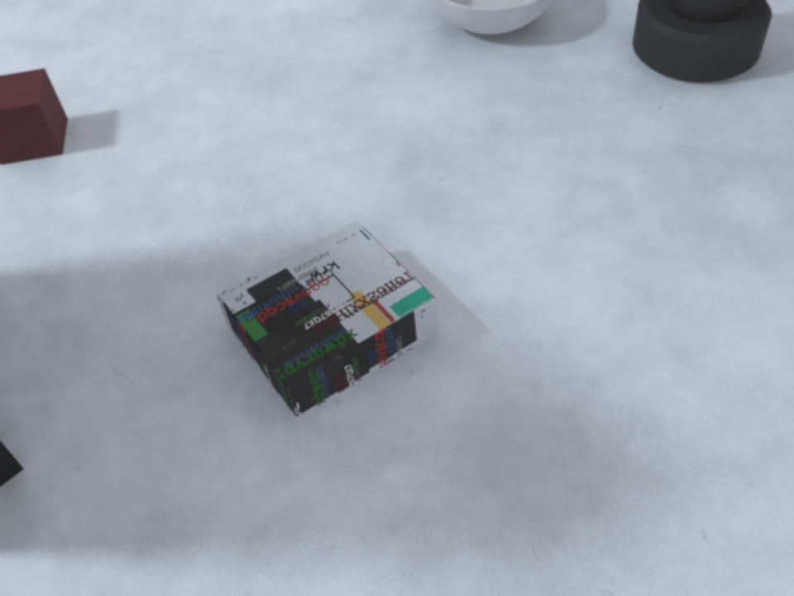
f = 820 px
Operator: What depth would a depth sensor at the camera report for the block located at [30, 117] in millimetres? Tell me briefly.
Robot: Maybe 519 mm.
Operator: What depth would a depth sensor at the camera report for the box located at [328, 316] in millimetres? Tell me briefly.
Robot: Maybe 398 mm.
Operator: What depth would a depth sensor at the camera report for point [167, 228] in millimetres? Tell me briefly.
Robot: Maybe 488 mm.
